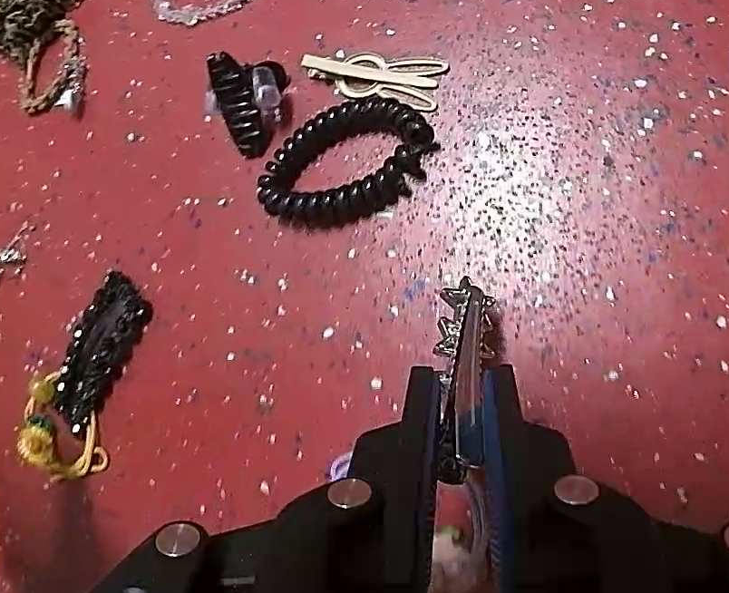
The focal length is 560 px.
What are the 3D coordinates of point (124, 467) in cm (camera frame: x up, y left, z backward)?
(-7.7, 10.8, -22.5)

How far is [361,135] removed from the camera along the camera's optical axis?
0.656ft

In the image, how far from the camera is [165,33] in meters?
0.247

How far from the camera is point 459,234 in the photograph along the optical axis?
183mm

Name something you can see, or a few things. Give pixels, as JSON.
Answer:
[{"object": "black coil tie", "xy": [343, 161]}, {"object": "silver hair clip", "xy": [465, 334]}]

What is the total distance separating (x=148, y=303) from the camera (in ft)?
0.739

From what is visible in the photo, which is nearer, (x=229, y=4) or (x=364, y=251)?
(x=364, y=251)

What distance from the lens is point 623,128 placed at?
16.6cm

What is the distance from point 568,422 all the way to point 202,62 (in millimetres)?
214

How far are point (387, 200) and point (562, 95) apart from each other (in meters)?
0.072

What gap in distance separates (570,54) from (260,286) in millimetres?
142

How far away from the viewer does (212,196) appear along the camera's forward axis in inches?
8.70

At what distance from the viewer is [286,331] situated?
20.2 cm

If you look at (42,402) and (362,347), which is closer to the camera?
(362,347)

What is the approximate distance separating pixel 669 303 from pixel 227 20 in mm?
222

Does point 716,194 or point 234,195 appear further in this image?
point 234,195

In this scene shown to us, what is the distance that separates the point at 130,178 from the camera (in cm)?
24.1

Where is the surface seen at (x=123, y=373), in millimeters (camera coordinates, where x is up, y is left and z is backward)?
(-35, 107, -229)
